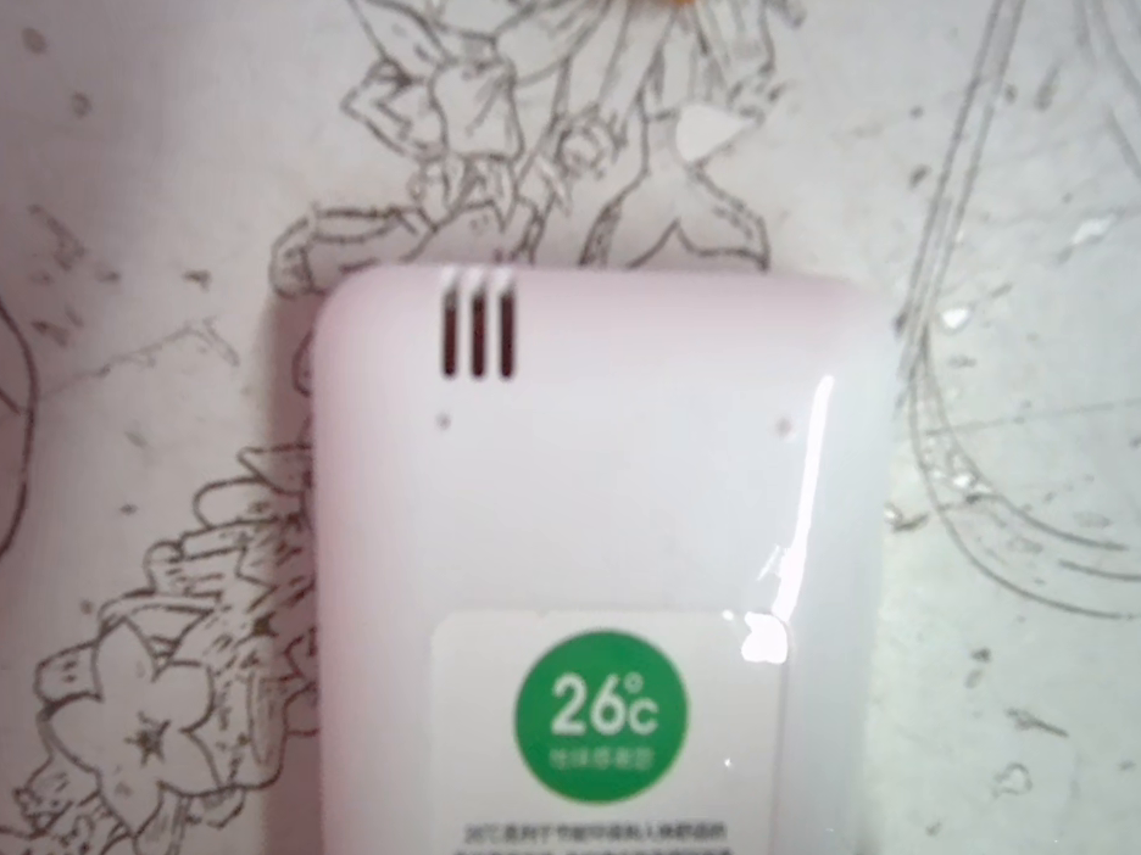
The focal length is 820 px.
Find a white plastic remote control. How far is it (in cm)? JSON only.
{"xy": [591, 548], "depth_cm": 7.3}
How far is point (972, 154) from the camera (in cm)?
8.4
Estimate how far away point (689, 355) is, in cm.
7.1
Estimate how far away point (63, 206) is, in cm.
8.1
